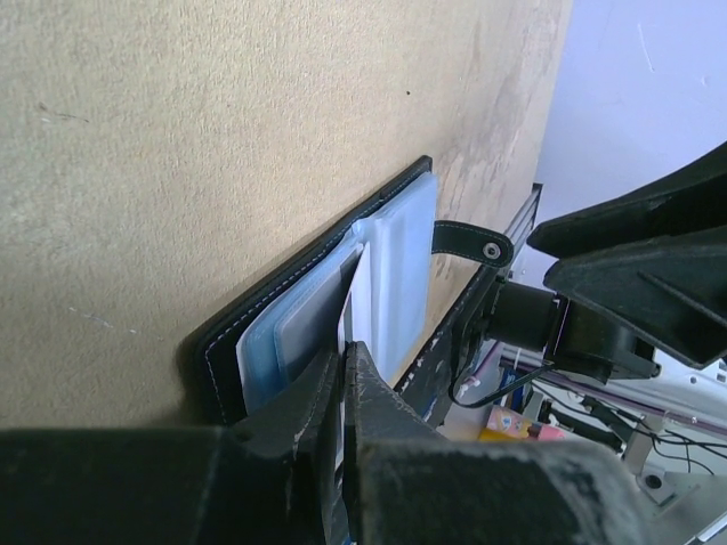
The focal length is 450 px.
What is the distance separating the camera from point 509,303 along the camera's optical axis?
43.2 cm

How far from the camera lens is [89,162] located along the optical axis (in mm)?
77

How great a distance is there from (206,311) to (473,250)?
0.565 feet

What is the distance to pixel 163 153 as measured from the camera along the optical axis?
0.089 meters

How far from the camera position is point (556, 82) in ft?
1.939

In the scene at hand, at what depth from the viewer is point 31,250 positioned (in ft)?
0.237

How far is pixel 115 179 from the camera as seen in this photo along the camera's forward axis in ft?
0.269

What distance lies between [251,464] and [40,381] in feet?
0.199

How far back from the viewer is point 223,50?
96 mm

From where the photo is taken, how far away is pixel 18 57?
6.4cm

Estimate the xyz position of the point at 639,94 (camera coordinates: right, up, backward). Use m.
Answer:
(0.353, 0.228, -0.559)

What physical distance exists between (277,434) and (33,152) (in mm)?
59

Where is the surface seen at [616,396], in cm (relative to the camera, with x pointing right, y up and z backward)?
(40.9, -20.0, -70.4)

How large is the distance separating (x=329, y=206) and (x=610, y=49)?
1.888 ft

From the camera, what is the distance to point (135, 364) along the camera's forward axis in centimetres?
9.7

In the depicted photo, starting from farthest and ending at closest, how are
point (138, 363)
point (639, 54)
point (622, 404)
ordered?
1. point (622, 404)
2. point (639, 54)
3. point (138, 363)

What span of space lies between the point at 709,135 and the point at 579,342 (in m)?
0.375

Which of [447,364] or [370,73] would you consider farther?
[447,364]

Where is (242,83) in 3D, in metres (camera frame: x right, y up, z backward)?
(-0.028, 0.044, -0.103)

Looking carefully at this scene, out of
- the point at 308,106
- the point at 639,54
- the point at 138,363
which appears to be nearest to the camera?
the point at 138,363

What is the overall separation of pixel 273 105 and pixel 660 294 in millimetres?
170

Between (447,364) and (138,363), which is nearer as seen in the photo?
(138,363)

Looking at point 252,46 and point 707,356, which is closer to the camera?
point 252,46
